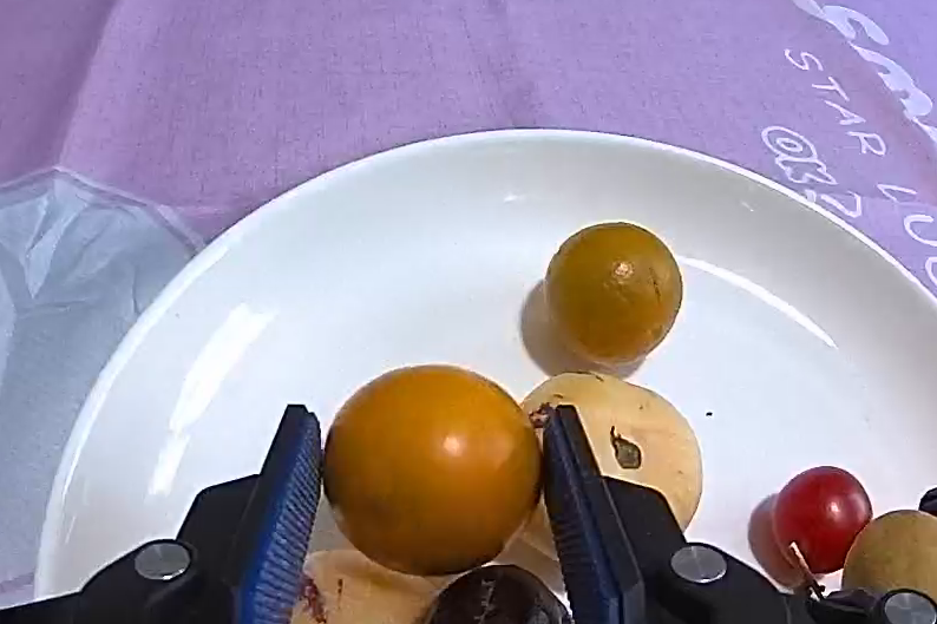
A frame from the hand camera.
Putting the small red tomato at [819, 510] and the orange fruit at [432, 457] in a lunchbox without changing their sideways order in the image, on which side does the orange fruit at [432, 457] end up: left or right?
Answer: left
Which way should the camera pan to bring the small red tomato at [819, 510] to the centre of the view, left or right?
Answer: right
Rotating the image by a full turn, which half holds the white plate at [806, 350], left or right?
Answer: right
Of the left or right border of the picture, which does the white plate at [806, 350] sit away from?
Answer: left
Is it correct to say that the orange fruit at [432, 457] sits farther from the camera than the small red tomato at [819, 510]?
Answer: no
